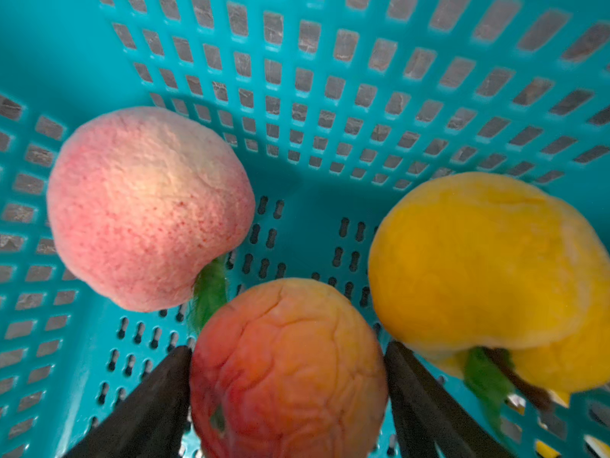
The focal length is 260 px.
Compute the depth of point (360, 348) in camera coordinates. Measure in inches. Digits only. 3.2
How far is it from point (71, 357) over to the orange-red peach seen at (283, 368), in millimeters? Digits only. 121
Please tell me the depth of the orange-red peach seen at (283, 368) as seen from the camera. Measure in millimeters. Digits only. 72
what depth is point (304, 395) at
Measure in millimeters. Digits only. 70
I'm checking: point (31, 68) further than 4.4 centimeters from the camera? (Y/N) Y
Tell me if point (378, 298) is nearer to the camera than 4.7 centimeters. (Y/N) N
